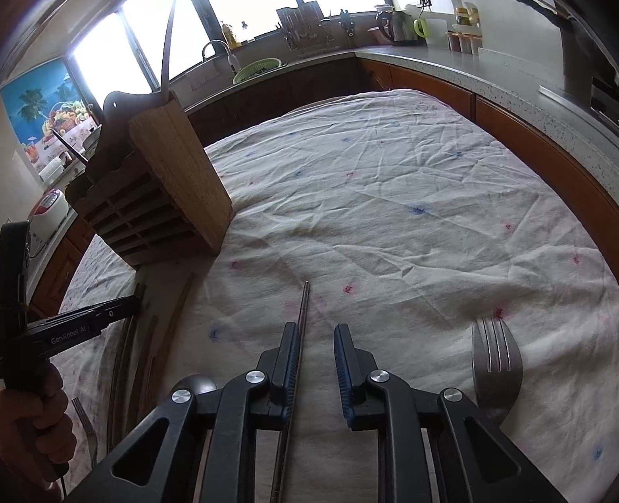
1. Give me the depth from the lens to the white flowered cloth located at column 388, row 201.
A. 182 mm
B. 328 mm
A. 182 mm
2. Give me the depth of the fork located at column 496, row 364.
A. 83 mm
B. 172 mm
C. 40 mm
A. 83 mm
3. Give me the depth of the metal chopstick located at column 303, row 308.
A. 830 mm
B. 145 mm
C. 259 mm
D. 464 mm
B. 145 mm
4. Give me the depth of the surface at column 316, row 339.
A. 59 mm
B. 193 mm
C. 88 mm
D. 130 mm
D. 130 mm
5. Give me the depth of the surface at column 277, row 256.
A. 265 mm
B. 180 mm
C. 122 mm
B. 180 mm
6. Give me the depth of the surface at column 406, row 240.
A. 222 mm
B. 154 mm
B. 154 mm
